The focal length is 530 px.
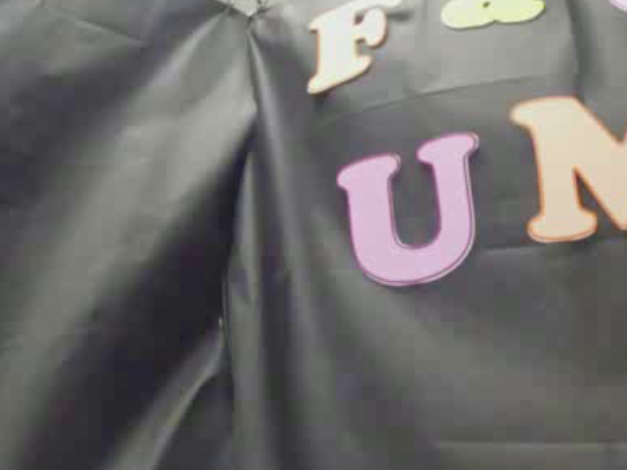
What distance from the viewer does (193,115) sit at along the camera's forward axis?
123.2 centimetres

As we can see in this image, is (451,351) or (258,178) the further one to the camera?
(258,178)

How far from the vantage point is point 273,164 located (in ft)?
3.87

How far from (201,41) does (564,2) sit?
0.89m

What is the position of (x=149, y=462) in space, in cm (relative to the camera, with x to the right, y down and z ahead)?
(-33.6, 43.4, 85.8)

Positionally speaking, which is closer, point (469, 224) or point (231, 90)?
point (469, 224)

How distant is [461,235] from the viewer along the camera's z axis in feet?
2.98

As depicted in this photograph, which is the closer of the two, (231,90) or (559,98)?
(559,98)

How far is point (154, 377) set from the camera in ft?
3.13

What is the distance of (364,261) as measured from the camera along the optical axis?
0.99m

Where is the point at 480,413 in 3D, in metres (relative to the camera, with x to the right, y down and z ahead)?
(0.263, 0.329, 0.767)

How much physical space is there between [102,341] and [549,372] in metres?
0.79

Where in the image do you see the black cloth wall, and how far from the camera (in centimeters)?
(590,428), 66.8 centimeters

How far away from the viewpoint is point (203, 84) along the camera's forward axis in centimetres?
128.6

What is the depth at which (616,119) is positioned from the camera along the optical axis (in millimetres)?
842

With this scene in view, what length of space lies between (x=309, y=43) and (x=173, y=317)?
0.86 metres

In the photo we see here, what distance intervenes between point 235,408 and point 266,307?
0.24 m

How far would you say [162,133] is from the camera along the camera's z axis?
1.16m
